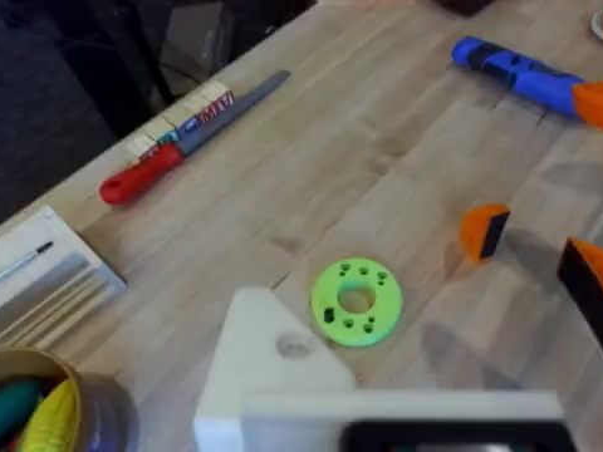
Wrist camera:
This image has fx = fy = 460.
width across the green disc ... 9 centimetres
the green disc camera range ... 46 centimetres
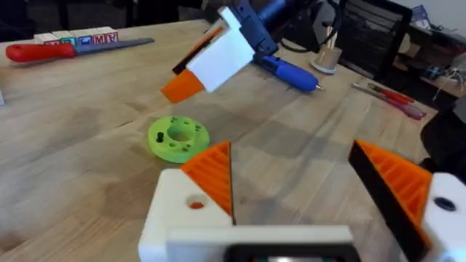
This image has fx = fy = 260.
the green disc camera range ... 40 centimetres
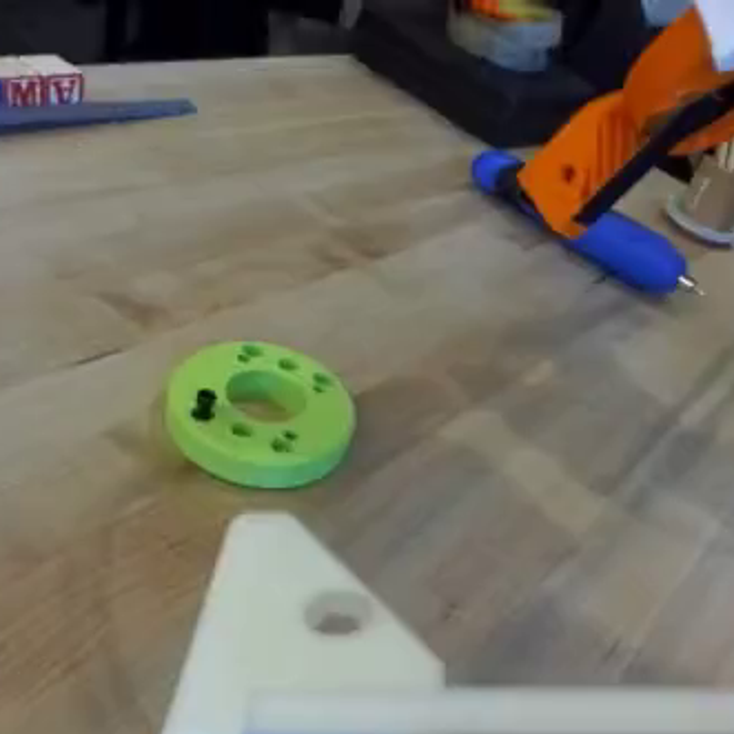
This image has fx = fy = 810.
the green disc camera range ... 39 centimetres
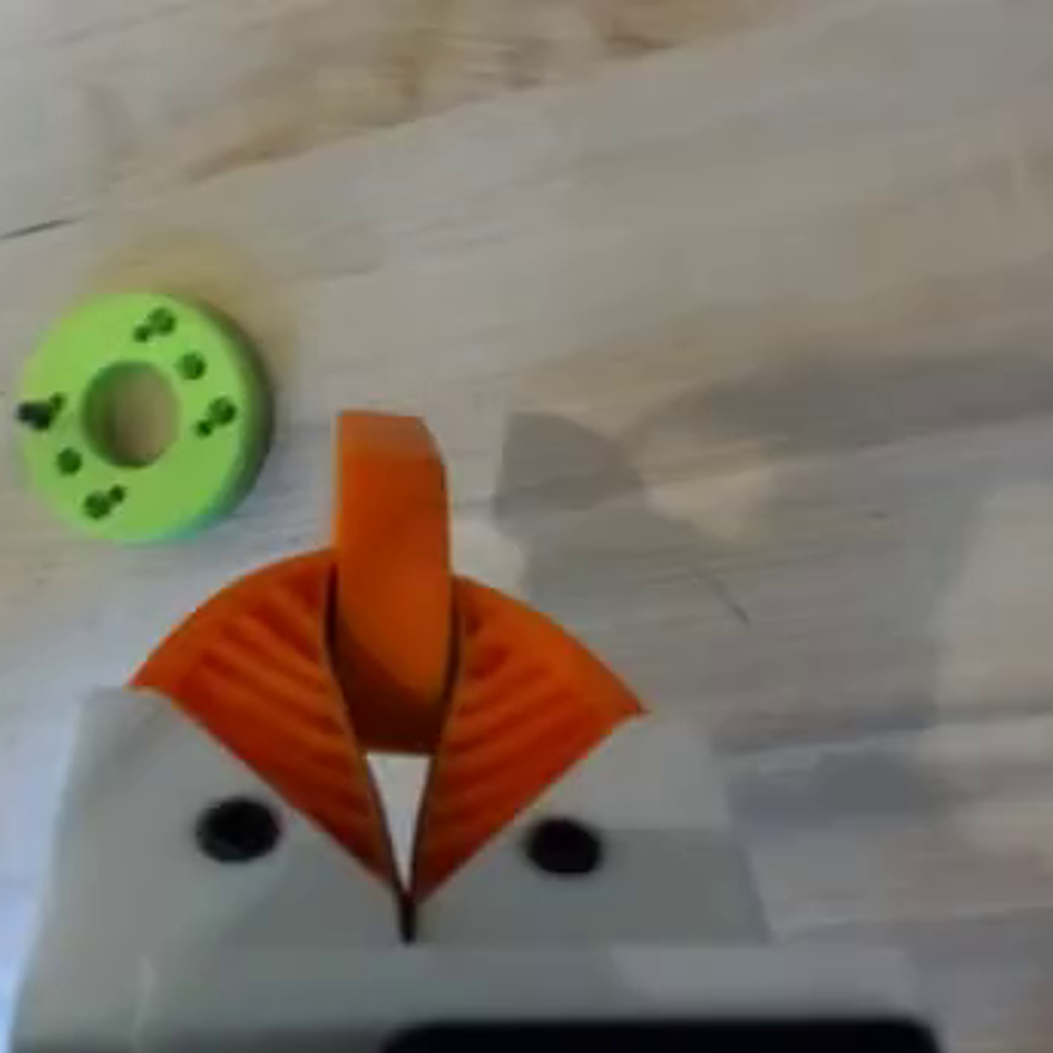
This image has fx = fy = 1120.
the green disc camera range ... 39 centimetres
